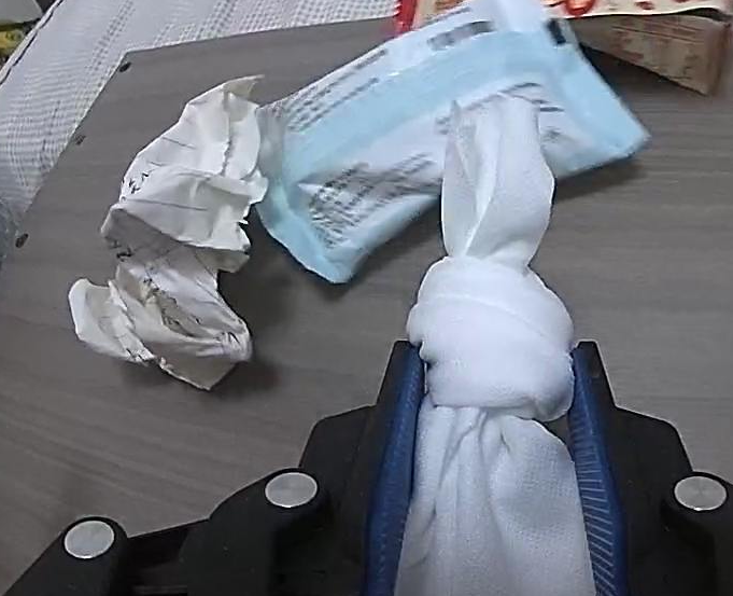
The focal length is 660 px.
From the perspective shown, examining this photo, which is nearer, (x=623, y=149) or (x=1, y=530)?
(x=623, y=149)

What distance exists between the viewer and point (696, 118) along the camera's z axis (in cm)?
17.9

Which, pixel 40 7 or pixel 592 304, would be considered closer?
pixel 592 304

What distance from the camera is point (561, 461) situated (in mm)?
107

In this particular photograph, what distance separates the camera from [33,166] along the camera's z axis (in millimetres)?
529

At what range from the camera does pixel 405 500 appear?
0.309ft

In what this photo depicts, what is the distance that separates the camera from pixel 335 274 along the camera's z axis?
7.42 inches

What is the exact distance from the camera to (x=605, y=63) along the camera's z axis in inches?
7.90

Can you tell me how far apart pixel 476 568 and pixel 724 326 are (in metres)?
0.094

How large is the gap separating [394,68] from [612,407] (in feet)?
0.397

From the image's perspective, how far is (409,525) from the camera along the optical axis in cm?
10.1

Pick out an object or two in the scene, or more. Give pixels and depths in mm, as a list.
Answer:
- light blue packet [425,138]: 175 mm
- red-and-cream snack wrapper [630,9]: 168 mm

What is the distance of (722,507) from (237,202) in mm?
132

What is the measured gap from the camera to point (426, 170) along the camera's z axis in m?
0.175

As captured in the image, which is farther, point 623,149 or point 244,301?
point 244,301

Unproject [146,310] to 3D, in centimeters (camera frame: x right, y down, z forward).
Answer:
(-6.2, 0.5, 18.0)

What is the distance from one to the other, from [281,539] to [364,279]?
12.2cm

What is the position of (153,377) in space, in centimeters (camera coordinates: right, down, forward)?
(-6.8, 2.6, 20.2)
